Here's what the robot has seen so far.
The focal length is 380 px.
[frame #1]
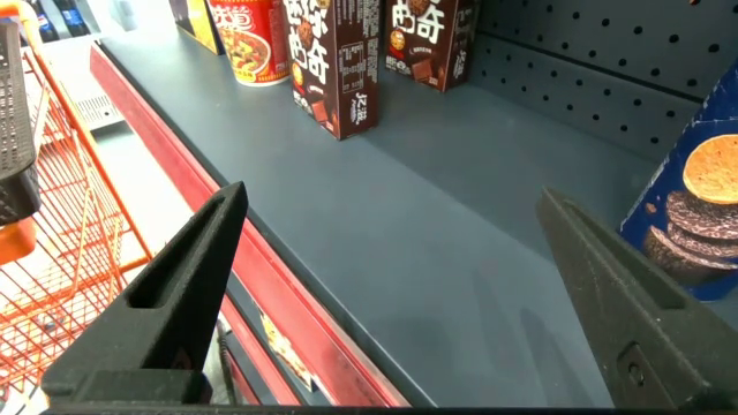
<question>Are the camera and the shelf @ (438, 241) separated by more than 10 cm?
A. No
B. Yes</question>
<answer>B</answer>
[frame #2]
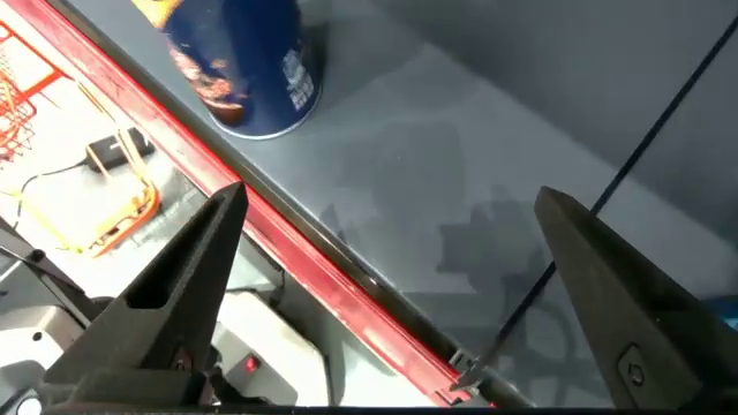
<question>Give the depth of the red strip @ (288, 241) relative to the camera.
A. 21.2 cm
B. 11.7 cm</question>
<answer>A</answer>
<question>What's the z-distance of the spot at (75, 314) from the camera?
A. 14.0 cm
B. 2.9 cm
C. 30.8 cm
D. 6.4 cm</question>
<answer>C</answer>
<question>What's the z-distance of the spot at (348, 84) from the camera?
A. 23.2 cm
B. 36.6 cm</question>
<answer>A</answer>
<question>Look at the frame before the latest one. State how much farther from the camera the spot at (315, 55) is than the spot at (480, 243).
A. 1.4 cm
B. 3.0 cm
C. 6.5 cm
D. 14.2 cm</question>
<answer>C</answer>
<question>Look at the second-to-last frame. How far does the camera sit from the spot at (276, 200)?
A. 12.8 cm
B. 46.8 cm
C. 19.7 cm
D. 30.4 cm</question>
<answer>D</answer>
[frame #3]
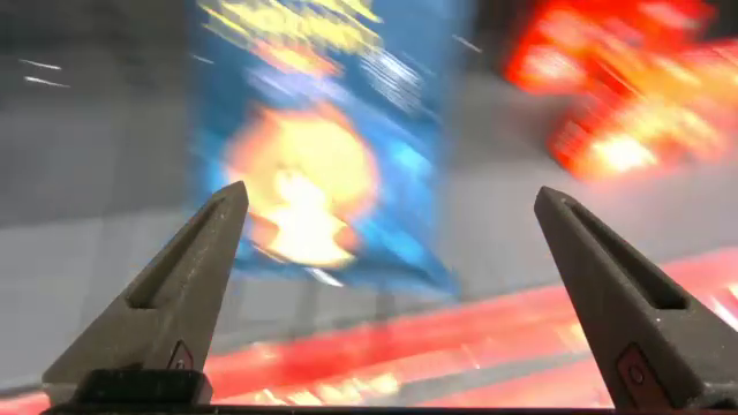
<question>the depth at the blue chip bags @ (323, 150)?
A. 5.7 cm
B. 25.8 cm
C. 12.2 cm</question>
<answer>B</answer>
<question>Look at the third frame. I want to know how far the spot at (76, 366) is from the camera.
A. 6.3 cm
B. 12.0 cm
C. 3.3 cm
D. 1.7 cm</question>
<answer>A</answer>
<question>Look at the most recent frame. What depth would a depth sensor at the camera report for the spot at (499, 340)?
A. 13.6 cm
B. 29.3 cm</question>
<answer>B</answer>
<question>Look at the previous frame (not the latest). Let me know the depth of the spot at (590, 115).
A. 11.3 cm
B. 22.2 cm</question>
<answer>B</answer>
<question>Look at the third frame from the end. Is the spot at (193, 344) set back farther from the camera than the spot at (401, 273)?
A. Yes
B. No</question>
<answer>B</answer>
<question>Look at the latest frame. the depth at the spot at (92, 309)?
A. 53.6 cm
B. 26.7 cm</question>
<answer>B</answer>
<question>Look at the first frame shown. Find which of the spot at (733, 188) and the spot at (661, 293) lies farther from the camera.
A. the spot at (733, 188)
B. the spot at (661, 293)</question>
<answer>A</answer>
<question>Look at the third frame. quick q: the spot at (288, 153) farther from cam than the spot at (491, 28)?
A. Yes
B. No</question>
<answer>B</answer>
